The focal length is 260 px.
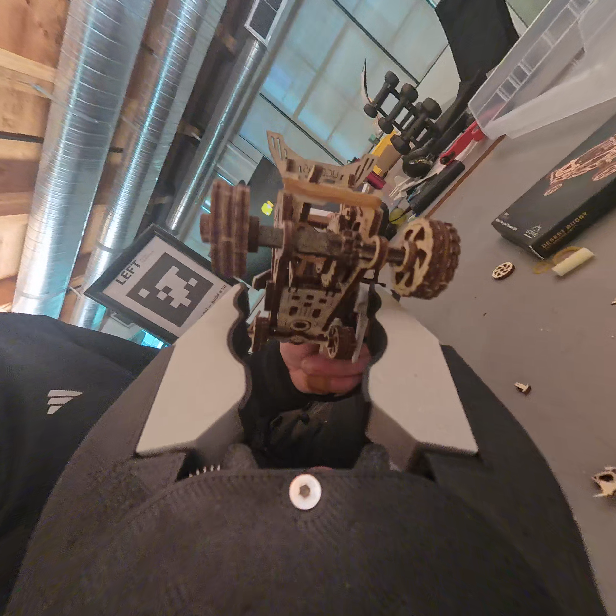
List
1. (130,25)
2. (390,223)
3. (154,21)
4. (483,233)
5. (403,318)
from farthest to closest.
(154,21) > (130,25) > (390,223) > (483,233) > (403,318)

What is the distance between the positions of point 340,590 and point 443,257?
0.09 metres

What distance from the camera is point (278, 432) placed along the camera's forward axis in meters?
0.50

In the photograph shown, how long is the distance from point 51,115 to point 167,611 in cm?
335.6

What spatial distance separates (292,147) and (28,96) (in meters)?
3.37

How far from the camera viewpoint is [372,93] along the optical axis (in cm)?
424.1

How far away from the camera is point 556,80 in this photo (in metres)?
0.45

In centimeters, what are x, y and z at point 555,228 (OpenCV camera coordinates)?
(22.5, -7.2, 23.8)

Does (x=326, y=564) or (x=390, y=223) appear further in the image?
(x=390, y=223)

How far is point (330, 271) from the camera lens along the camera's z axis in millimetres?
120

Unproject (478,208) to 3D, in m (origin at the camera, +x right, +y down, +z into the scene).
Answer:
(0.276, -0.161, 0.425)

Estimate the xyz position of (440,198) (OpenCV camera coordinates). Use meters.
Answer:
(0.293, -0.241, 0.581)

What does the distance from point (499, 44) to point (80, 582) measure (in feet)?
5.43

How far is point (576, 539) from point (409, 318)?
0.07 metres

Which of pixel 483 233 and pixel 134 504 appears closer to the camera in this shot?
pixel 134 504

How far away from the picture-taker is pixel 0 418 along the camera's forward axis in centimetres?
22.5

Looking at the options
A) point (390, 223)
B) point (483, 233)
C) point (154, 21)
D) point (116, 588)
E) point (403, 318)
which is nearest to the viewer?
point (116, 588)

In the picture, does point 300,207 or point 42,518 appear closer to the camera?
point 42,518

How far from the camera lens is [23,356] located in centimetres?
28.9

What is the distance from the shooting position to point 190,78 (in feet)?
9.02

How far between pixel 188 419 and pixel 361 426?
1.065 ft

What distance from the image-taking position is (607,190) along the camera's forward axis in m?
0.22

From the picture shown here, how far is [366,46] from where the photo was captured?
13.180 ft
